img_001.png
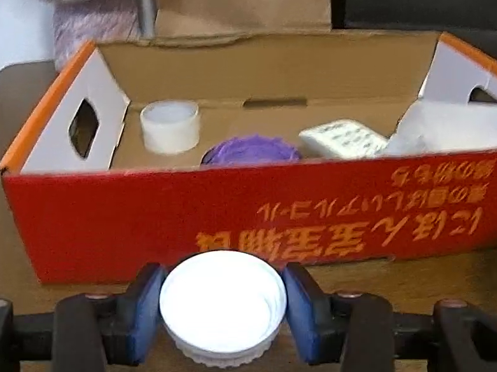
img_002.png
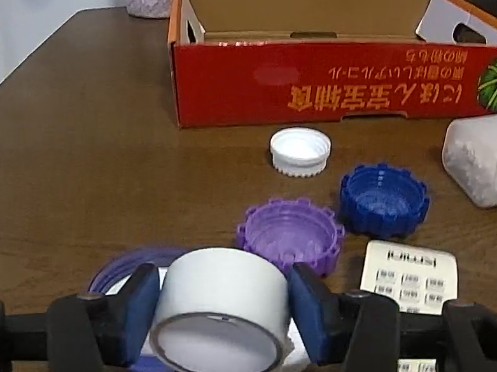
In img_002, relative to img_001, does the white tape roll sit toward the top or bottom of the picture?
Bottom

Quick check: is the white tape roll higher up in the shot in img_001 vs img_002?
Yes

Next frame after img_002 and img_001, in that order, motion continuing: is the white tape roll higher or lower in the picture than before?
Higher

